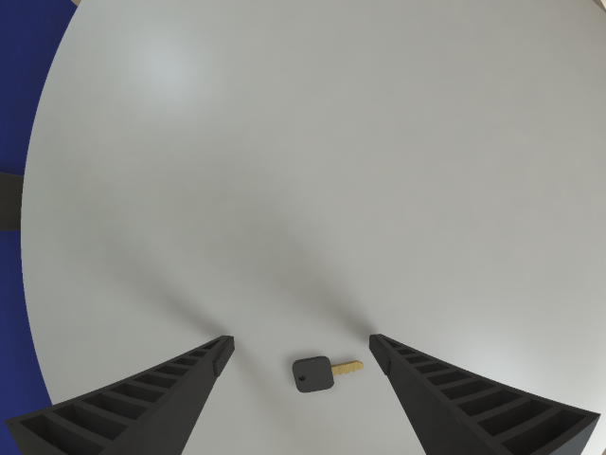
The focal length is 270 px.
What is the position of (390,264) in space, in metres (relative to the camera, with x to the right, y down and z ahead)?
(0.048, 0.021, 0.142)

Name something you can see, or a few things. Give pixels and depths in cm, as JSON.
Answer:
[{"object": "key", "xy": [320, 373], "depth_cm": 13.8}]

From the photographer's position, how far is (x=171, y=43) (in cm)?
14.1

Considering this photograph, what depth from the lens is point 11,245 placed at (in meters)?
0.262

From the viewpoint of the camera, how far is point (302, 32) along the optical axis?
5.55 inches

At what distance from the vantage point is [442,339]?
142 mm

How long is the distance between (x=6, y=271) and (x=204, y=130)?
0.469m

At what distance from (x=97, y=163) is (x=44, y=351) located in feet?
0.581

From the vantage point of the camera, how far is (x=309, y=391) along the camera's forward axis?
13.8 centimetres

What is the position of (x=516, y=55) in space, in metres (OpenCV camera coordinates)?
(0.179, -0.144, 0.141)

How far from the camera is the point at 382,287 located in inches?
5.57

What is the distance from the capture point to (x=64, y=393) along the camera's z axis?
0.141 metres

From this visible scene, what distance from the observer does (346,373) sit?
13.9cm
